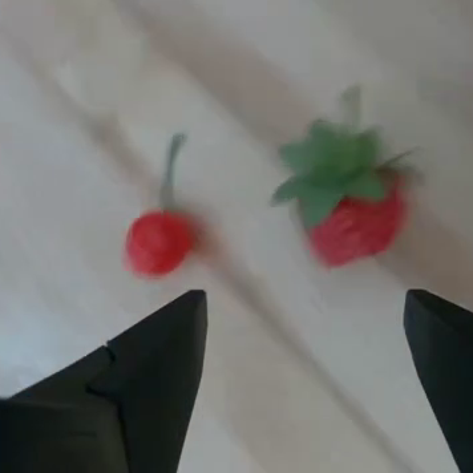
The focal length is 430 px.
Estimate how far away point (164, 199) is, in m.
0.172
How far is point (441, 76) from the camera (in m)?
0.125
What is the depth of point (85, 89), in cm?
18.0
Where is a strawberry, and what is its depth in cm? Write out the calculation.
Position in the image: (354, 221)
Opposite edges: (307, 135), (393, 242)
Span in the image = √((393 − 307)² + (242 − 135)²) = 137 px
Physical span ≈ 4.5 cm
Depth = focal length × physical span ÷ span in the image = 430 × 4.5 ÷ 137 = 14.1 cm
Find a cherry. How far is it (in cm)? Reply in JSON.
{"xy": [161, 243], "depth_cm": 15.4}
